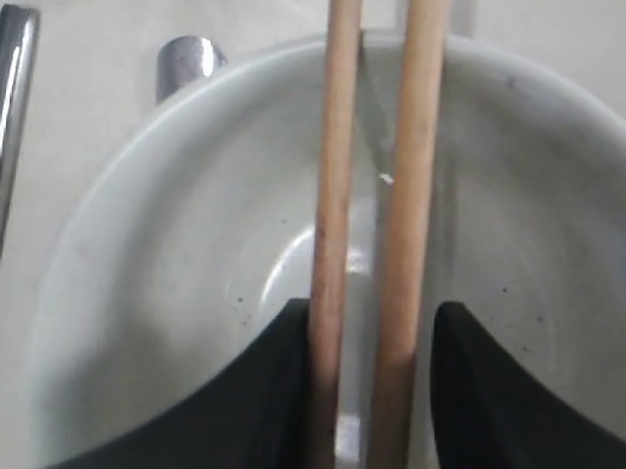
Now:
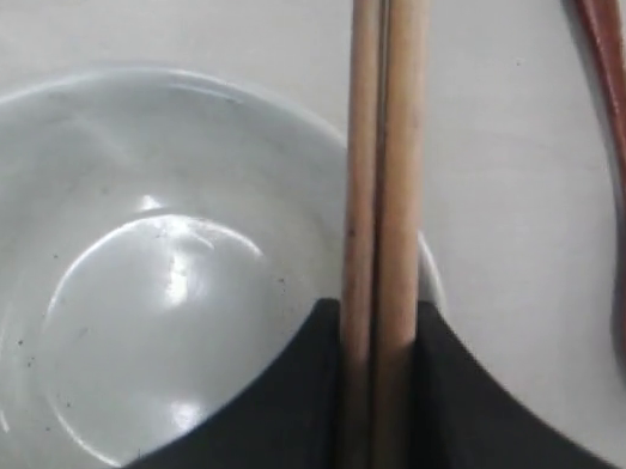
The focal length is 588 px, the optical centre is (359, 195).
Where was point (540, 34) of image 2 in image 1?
out of view
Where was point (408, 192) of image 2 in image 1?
moved
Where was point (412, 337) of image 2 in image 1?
on the gripper
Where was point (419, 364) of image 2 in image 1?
on the gripper
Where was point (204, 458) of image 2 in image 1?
on the gripper
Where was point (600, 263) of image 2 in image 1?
out of view
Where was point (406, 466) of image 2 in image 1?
on the gripper
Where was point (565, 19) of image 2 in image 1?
out of view
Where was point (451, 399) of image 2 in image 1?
on the gripper
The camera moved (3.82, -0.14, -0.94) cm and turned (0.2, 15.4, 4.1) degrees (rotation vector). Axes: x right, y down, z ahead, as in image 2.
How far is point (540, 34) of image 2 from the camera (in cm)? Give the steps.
Same point in image 1: out of view, so can't triangulate
Depth by eye ≈ 18.9 cm
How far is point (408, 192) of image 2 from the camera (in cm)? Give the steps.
Same point in image 1: it moved, so can't triangulate
Depth by eye ≈ 10.0 cm
